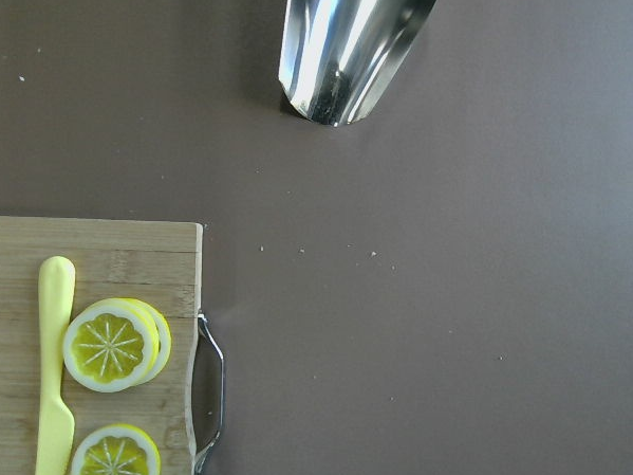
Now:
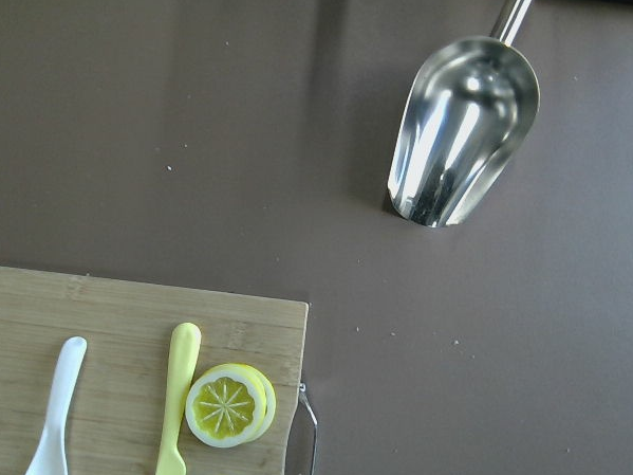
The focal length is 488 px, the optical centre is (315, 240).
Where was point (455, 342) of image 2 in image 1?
[373, 253]
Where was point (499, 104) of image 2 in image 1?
out of view
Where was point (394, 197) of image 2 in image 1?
[289, 97]
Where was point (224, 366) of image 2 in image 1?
[104, 301]
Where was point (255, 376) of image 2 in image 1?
[141, 309]
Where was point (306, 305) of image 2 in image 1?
[199, 226]
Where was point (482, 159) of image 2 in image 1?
[385, 41]
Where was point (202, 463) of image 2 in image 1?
[93, 412]
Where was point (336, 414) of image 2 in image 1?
[244, 344]
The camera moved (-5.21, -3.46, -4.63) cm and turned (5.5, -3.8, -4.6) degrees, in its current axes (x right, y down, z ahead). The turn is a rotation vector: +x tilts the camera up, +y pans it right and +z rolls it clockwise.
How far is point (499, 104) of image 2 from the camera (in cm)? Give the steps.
Match in image 1: out of view, so can't triangulate
Depth by eye ≈ 38.7 cm
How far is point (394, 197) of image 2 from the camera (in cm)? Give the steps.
Match in image 1: (289, 97)
Lens distortion: small
Without the rotation = (289, 97) rotated by (-5.5, 3.8, 4.6) degrees = (331, 146)
Parallax in x = 331 - 394 = -63 px
Pixels from centre = 331 - 315 = 16 px
Depth = (focal length * move right - pixels from centre * move ahead) / parallax = (488 * (-5.21) - 16 * (-4.63)) / (-63) = (-2542.48 - (-74.08)) / (-63) = -2468.4 / (-63) = 39.2 cm
